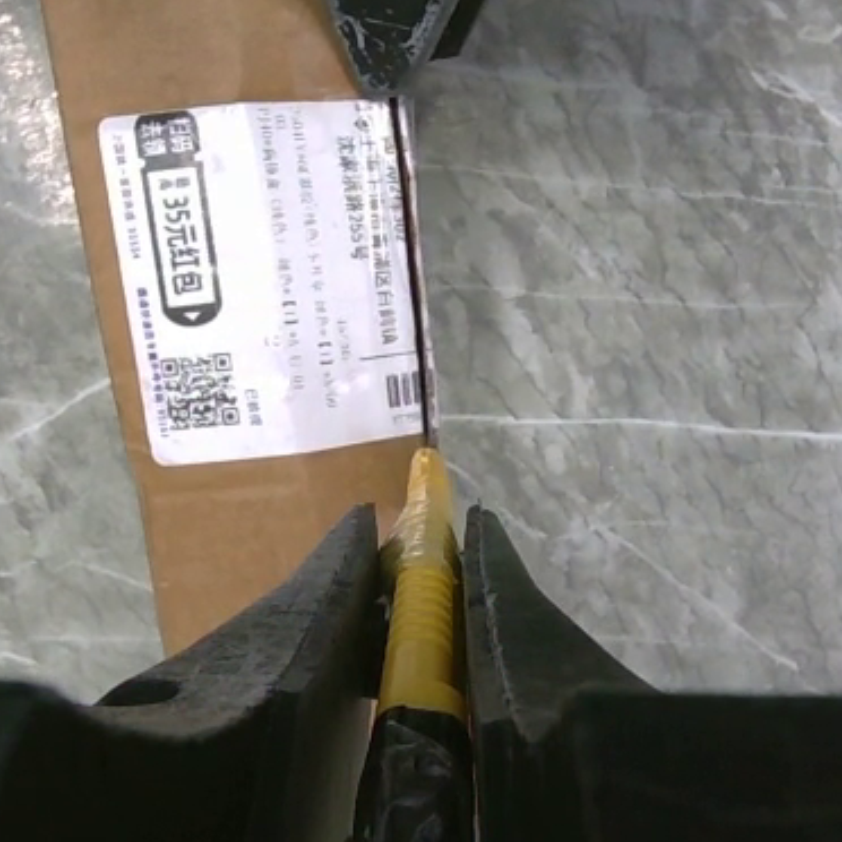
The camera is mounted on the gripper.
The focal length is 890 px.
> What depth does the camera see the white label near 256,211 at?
19.3 cm
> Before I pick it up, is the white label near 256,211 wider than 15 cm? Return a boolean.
false
